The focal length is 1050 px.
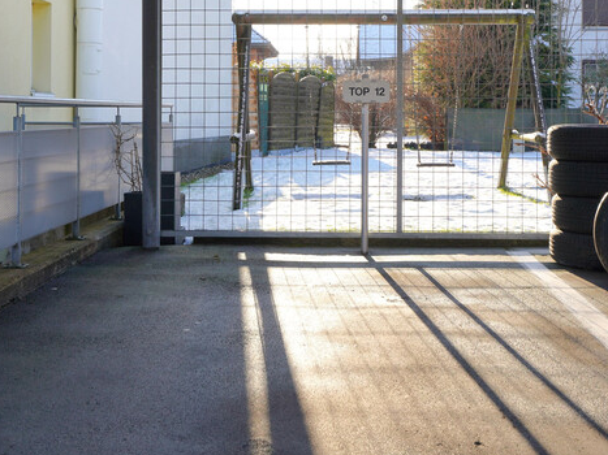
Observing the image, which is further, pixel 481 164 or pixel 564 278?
pixel 481 164

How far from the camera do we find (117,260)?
8.62m

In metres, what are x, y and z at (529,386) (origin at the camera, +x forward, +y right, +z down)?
(4.88, 1.03, 0.73)

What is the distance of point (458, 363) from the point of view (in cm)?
532

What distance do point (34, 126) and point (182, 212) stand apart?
1796 mm

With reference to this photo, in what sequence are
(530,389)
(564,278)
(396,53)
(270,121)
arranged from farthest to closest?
(270,121), (396,53), (564,278), (530,389)

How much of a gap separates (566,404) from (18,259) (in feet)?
13.4

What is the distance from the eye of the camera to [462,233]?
9.70 m

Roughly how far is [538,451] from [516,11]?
8.42 m

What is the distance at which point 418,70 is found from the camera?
1017 cm

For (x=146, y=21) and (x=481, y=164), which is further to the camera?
(x=481, y=164)

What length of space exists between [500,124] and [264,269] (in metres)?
5.29

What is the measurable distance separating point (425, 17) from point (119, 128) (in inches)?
130

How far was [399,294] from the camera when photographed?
728 centimetres

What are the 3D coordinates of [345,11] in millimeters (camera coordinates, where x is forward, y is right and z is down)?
(11899, 470, -2446)

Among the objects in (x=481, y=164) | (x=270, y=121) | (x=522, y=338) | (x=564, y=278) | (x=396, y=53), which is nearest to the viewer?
(x=522, y=338)

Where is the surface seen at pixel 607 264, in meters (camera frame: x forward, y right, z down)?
(7.09, 2.02, 0.25)

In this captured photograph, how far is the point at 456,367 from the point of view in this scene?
5.24 m

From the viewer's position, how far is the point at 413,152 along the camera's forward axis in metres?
11.5

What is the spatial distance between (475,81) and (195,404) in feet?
23.4

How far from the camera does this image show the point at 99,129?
31.8 feet

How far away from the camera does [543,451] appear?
3.95 meters

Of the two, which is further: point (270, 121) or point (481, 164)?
point (270, 121)
